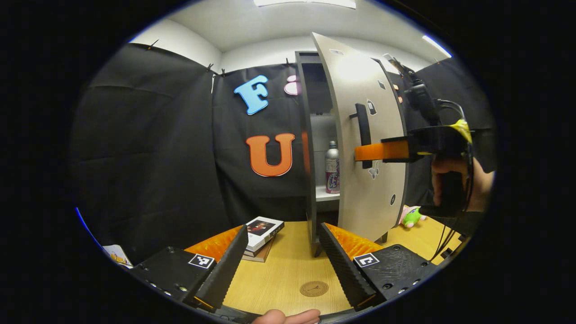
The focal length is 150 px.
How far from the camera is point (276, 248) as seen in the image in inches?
22.21

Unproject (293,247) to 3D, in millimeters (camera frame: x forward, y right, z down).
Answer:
(569, 29, 450)

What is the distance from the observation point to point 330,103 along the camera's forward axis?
672 millimetres

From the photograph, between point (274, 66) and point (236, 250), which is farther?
point (274, 66)

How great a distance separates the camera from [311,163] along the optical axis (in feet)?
1.371

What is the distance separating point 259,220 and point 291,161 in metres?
0.439

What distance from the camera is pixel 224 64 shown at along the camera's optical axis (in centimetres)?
87.1

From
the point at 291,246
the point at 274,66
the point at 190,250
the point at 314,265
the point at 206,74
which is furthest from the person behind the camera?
the point at 274,66

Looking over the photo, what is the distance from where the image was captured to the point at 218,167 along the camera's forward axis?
0.895m

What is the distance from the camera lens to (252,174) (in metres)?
0.899

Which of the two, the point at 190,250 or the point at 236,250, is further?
the point at 236,250

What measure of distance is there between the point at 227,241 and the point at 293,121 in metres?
0.870

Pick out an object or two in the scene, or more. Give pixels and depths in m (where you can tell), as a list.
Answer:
- round coaster [314, 288]
- silver bottle [332, 167]: 0.455 m
- pale cabinet door [366, 139]

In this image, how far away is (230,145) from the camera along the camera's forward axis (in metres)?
0.891

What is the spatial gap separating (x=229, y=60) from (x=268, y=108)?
2.378ft

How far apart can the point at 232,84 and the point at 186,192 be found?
90.5cm

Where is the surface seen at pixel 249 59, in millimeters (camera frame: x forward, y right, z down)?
(871, -312, -979)

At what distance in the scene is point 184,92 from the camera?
607mm
